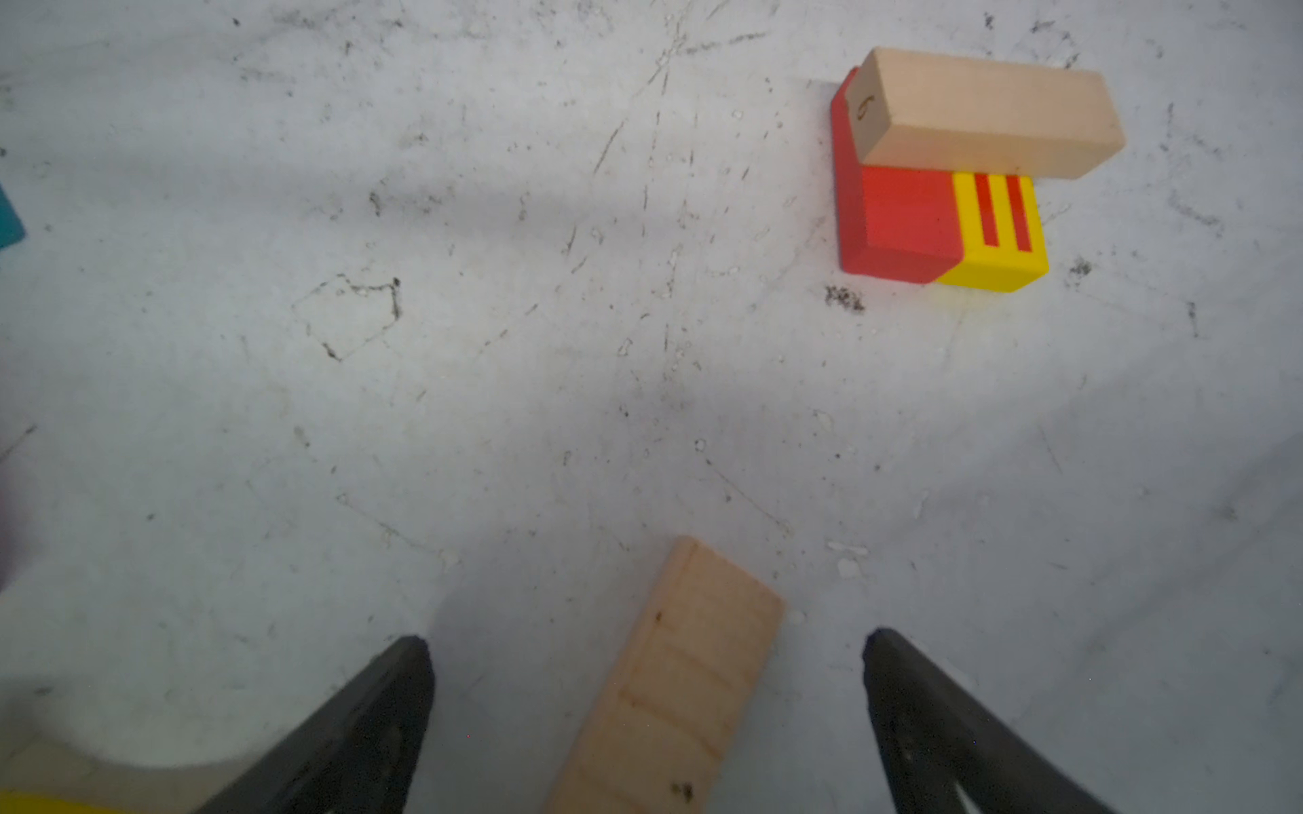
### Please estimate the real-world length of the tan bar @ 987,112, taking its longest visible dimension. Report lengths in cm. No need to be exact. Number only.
8

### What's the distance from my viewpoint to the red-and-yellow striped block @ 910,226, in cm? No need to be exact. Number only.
13

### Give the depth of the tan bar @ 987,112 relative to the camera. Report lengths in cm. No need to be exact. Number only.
12

